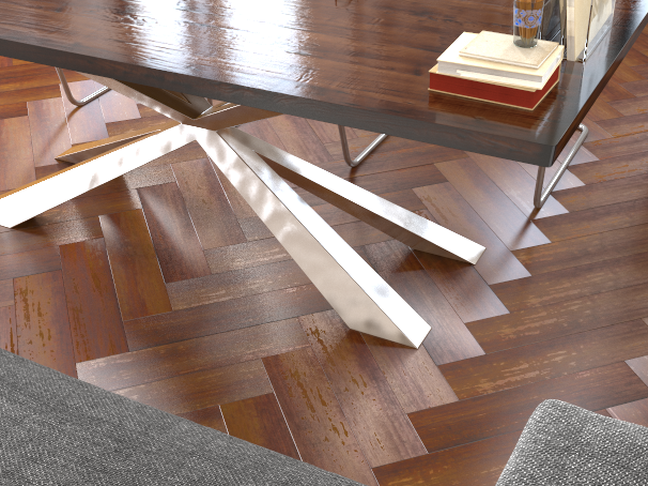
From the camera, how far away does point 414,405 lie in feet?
7.24

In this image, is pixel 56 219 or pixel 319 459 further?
pixel 56 219

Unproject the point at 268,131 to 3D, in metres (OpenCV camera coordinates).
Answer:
(-0.20, -0.41, 3.45)

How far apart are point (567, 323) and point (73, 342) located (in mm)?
1276

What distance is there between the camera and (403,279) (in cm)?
264

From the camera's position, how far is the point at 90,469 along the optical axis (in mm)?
1531

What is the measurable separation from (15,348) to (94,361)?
0.22m

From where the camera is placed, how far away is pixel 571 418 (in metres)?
1.23

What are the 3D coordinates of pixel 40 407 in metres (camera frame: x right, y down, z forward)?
(-0.50, 0.29, 1.67)

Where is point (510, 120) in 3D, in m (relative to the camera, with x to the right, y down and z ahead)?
(0.34, -0.23, 1.75)

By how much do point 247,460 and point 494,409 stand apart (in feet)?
2.67

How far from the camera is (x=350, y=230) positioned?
2862mm

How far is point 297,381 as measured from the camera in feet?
7.50

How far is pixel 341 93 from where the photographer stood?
187cm

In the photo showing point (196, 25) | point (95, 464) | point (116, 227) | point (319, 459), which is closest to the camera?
point (95, 464)

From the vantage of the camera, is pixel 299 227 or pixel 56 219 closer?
pixel 299 227

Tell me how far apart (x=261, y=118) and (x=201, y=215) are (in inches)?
23.4

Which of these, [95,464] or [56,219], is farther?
[56,219]

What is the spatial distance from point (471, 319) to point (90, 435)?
118 cm

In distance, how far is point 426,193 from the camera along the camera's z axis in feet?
9.97

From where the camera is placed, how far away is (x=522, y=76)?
177cm

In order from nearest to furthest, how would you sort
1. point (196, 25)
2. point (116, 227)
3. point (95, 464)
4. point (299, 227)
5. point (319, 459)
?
point (95, 464)
point (319, 459)
point (196, 25)
point (299, 227)
point (116, 227)

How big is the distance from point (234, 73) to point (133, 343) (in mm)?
821
